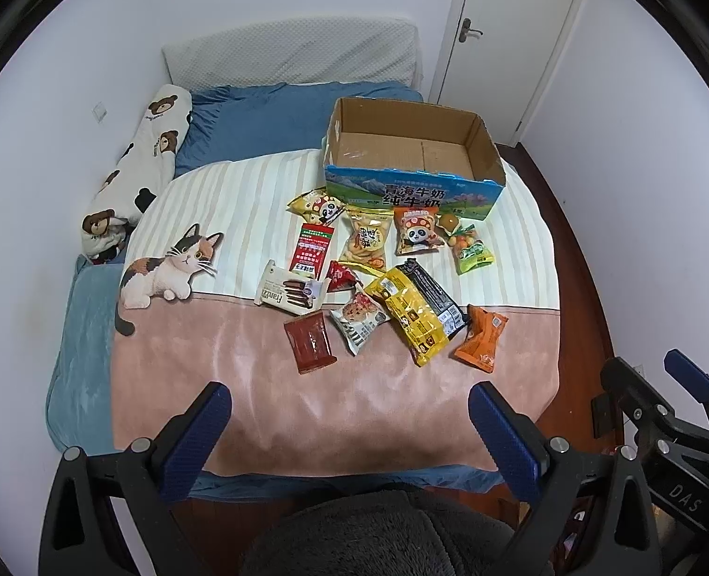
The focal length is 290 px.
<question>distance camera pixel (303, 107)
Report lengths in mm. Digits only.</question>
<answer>1197</answer>
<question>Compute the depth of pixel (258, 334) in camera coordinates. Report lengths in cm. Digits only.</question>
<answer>37.9</answer>
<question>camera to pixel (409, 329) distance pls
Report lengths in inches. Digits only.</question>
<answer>15.0</answer>
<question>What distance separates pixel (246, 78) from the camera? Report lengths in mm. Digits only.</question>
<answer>1234</answer>
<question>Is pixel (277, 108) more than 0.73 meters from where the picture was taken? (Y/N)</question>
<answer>Y</answer>
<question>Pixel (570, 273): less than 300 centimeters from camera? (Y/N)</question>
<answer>Y</answer>
